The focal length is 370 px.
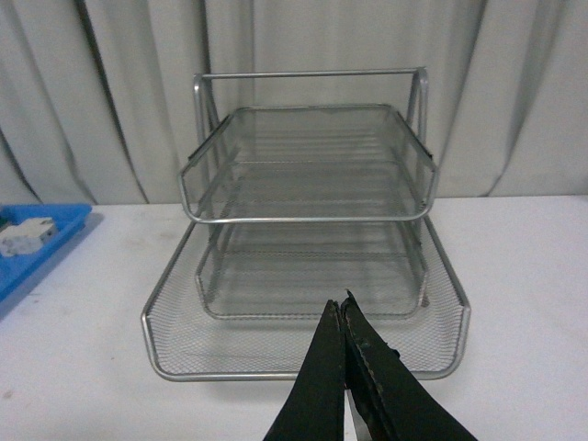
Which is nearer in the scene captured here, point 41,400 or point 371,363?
point 371,363

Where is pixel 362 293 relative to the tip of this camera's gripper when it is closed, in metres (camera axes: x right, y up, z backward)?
(0.083, -0.069, -0.388)

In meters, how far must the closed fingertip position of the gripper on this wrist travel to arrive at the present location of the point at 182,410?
0.327

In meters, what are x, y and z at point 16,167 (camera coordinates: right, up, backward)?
(-0.529, 0.109, -0.691)

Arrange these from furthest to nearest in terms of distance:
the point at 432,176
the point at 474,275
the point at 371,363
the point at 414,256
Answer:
the point at 474,275 → the point at 414,256 → the point at 432,176 → the point at 371,363

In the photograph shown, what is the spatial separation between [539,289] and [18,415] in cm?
62.5

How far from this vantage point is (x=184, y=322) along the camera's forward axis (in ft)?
1.066

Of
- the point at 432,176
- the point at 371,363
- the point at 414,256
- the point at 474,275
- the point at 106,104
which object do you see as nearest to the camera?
the point at 371,363

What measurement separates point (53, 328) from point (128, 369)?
0.140 meters

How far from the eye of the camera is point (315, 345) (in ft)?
0.256

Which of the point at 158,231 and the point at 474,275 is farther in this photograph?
the point at 158,231

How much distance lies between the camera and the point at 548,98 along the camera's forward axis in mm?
567

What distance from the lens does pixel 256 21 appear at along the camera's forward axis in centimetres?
54.5

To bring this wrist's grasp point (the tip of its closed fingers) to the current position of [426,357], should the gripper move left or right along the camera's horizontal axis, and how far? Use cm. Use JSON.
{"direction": "right", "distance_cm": 8.9}

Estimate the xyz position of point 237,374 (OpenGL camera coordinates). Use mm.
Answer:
(-40, -106, -259)

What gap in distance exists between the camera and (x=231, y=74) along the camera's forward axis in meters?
0.543

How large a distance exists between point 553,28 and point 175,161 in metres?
0.637

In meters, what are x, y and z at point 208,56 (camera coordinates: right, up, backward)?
(-0.139, 0.272, -0.587)

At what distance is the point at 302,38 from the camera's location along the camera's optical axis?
1.829 ft

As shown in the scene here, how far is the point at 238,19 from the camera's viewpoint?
0.545 meters

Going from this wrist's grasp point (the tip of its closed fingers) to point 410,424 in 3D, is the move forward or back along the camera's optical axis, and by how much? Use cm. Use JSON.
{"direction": "back", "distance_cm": 4.1}

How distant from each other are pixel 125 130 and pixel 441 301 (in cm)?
58.4

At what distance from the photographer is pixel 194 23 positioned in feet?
1.801

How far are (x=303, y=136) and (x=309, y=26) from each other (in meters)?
0.174

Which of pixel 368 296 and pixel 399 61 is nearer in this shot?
pixel 368 296

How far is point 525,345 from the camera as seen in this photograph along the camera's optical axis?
0.407 m

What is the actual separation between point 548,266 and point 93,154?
775mm
